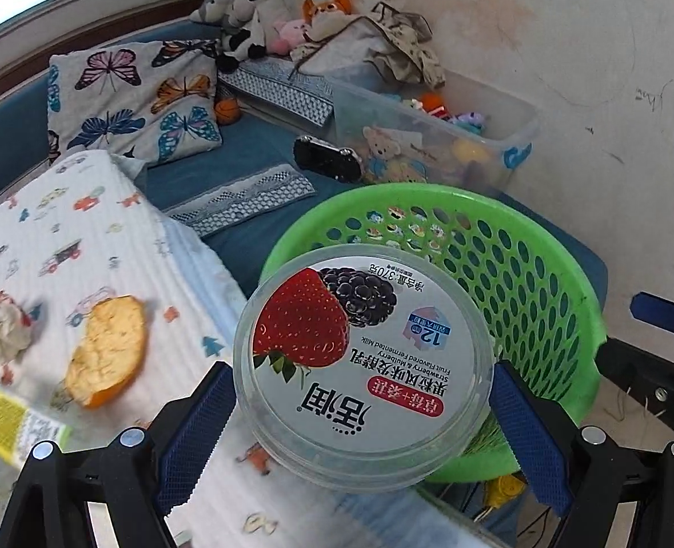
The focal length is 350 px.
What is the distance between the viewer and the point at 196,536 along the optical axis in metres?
0.140

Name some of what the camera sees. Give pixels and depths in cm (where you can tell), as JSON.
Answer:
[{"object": "green mesh basket", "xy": [533, 293]}, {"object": "crumpled tissue", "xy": [4, 330]}, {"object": "yellow-labelled bottle", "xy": [10, 422]}, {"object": "patterned bedspread", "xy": [75, 247], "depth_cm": 27.5}, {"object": "orange peel", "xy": [107, 350], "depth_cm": 20.0}, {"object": "clear round yogurt tub", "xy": [364, 368]}]

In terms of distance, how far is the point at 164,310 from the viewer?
9.17 inches

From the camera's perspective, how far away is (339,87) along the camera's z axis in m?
0.659

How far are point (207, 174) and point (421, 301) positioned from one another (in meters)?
0.882

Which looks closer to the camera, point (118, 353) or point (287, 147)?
point (118, 353)

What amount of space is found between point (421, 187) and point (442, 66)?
0.660 m

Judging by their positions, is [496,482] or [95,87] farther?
[95,87]

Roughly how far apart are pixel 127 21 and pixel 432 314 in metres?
1.615

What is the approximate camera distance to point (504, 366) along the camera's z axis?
10.1 cm

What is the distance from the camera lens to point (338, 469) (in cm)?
8.9

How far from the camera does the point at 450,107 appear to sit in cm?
81.0

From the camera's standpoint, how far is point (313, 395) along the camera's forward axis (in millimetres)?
100

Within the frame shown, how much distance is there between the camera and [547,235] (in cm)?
28.6

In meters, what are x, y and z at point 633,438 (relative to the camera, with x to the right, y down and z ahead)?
(0.925, 0.530, 0.721)

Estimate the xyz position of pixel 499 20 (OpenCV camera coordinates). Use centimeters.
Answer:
(36.3, -58.6, 59.0)

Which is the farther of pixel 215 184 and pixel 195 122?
pixel 195 122

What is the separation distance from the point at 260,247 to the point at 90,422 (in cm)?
54.3
